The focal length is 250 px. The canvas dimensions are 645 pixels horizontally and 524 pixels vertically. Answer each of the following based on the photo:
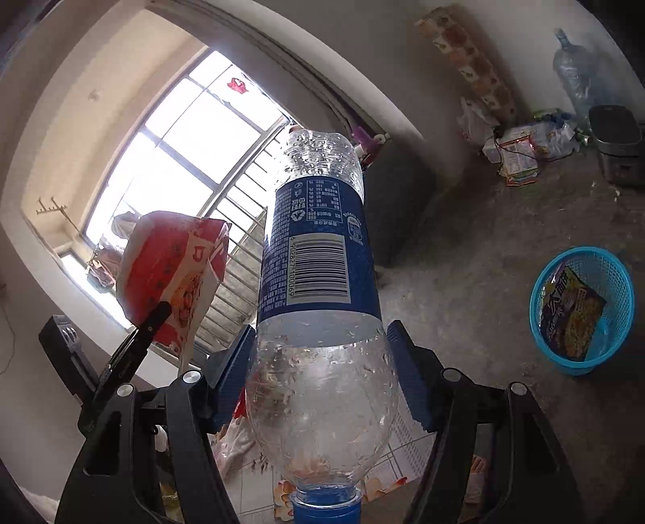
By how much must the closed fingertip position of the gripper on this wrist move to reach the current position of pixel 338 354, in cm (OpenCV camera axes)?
(0.6, -0.4, -4.2)

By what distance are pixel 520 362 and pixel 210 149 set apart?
293.6 cm

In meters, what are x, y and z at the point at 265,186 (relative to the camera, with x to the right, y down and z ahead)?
(-0.552, -0.802, 2.361)

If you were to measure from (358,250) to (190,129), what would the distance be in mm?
2909

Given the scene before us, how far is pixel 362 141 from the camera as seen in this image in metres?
1.154

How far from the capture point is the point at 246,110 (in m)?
2.250

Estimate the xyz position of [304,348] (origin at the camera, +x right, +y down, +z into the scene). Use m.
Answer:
(-0.006, 0.030, 0.088)

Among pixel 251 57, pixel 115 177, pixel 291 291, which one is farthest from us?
pixel 115 177

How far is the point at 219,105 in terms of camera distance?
2.153 metres

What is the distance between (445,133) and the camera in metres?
1.080

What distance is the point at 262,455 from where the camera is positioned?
0.983 ft

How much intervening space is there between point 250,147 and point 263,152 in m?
0.264

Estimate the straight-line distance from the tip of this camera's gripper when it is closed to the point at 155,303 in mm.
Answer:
205

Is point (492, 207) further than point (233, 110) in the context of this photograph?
No

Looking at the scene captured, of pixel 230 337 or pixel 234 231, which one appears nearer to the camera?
pixel 234 231

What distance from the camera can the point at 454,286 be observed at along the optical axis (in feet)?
2.690

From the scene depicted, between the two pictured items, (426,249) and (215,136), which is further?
(215,136)

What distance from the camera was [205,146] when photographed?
226.3 centimetres

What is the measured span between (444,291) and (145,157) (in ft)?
9.929

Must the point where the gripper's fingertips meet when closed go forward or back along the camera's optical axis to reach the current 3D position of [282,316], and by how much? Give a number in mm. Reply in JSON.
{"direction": "back", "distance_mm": 35}

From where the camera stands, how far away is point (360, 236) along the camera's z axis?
12.0 centimetres

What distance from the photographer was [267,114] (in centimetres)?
231.4

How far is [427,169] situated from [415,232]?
0.408 meters

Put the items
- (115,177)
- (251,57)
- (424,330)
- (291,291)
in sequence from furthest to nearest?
(115,177) → (251,57) → (424,330) → (291,291)

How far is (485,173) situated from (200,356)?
7.713 ft

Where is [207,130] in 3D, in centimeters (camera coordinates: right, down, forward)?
(-123.3, -147.9, 221.2)

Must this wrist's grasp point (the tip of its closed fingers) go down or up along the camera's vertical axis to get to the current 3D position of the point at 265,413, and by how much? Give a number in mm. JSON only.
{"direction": "down", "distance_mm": 19}
